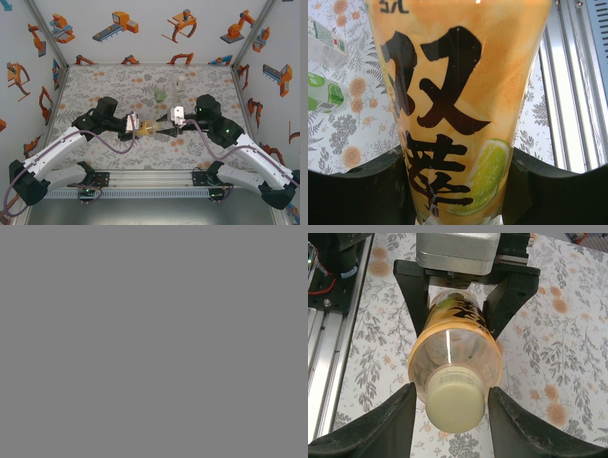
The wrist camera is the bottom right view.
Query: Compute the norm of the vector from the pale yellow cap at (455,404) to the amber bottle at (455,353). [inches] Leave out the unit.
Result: 1.4
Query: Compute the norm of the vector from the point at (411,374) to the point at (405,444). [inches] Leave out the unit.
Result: 2.5
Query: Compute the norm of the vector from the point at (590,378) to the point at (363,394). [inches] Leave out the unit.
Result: 17.6
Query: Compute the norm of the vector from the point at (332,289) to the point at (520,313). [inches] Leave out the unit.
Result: 14.7
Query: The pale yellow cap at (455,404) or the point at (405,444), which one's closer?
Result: point at (405,444)
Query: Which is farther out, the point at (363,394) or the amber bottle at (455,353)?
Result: point at (363,394)
